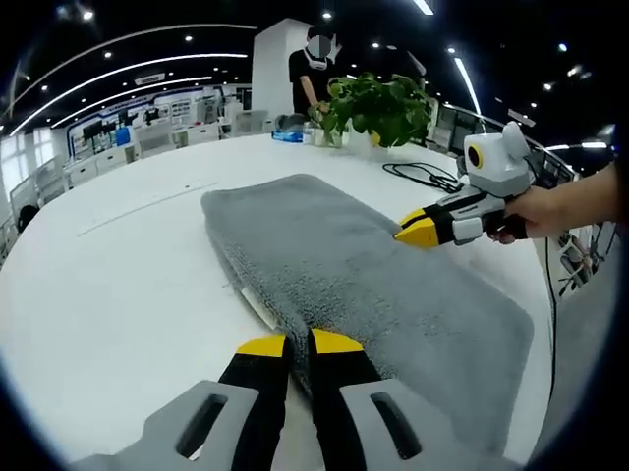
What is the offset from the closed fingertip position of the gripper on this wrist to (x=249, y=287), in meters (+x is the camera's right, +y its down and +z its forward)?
(-0.038, -0.017, 0.012)

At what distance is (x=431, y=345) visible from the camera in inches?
4.06

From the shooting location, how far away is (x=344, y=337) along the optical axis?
0.097m

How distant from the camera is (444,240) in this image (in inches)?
7.09

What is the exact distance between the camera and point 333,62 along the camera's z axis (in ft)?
4.009

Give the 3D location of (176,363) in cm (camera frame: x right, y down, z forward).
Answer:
(-8.5, 8.0, 9.6)

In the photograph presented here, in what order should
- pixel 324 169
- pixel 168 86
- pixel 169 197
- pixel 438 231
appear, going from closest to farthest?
pixel 438 231 → pixel 169 197 → pixel 324 169 → pixel 168 86

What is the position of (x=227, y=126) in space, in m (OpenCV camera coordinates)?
(-1.057, -1.471, 2.287)

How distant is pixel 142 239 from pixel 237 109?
323.3 cm

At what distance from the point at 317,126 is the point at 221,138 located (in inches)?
85.75

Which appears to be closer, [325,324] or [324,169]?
[325,324]

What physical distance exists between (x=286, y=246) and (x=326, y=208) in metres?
0.080

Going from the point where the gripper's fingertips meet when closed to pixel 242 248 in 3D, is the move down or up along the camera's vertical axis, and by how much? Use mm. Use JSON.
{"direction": "up", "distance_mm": 43}

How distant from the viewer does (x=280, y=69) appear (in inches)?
96.69

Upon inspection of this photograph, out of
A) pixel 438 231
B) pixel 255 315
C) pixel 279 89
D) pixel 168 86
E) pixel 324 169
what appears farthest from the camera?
pixel 168 86

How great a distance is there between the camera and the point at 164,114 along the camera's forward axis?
13.136 ft

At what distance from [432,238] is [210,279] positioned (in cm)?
21.4

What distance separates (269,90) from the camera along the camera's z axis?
9.144 feet

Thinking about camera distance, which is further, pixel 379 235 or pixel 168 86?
pixel 168 86

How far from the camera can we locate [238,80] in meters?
4.486

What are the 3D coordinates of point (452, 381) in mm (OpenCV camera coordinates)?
(89, 88, 82)

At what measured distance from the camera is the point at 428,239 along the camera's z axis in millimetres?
187

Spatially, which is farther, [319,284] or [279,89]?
[279,89]

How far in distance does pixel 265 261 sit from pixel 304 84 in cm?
161.7

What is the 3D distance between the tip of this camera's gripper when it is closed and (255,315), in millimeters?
38

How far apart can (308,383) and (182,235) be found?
203 mm

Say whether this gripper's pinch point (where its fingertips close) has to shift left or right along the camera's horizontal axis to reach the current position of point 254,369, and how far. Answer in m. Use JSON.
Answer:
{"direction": "left", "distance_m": 0.020}
